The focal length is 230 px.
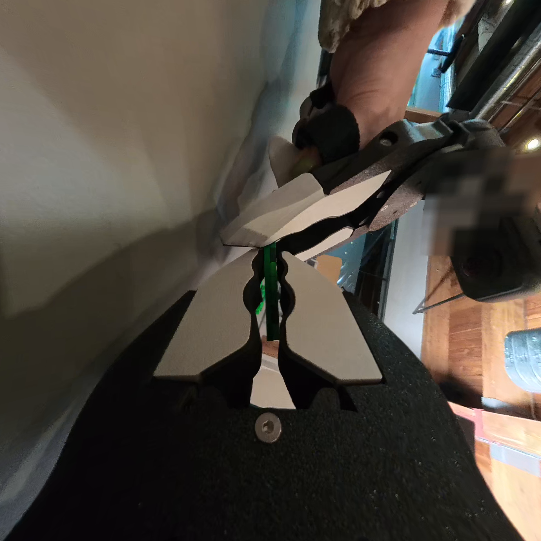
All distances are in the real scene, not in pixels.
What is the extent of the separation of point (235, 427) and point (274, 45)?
17.3cm

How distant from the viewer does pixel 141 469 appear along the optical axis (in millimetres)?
43

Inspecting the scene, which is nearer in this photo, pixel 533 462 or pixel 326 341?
pixel 326 341

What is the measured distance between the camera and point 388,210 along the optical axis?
154 millimetres

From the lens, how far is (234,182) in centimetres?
12.6

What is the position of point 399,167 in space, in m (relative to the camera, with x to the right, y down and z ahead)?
(0.066, -0.053, 0.116)

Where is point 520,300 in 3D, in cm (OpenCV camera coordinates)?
(304.2, 36.2, 276.7)

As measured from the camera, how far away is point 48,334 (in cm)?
5.1

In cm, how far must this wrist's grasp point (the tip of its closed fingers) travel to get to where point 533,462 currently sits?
351.2

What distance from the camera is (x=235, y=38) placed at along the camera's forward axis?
8.6 centimetres

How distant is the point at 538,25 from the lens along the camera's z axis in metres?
3.03

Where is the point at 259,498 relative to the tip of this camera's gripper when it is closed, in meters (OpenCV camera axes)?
(-0.002, 0.050, -0.103)

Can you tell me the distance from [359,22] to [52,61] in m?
0.17

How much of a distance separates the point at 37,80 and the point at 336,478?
0.283ft

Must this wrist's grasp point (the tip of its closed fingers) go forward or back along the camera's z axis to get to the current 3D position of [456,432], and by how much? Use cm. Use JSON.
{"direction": "back", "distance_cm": 9.1}

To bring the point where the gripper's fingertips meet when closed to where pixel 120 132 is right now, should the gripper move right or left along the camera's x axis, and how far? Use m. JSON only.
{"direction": "left", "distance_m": 0.035}

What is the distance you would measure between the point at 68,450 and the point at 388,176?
0.15m

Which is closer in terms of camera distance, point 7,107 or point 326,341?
point 7,107

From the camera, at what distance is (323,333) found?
0.08m

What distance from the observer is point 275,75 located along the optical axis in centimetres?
13.7

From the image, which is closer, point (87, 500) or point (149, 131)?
point (87, 500)

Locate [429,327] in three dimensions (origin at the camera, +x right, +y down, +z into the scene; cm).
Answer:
(270.2, 96.6, 386.3)

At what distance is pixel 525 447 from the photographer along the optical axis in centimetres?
180.9

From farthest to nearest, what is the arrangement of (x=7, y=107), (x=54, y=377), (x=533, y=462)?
(x=533, y=462) → (x=54, y=377) → (x=7, y=107)

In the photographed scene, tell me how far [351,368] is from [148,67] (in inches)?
3.73

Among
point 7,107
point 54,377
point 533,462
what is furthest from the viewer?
point 533,462

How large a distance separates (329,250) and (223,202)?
0.321ft
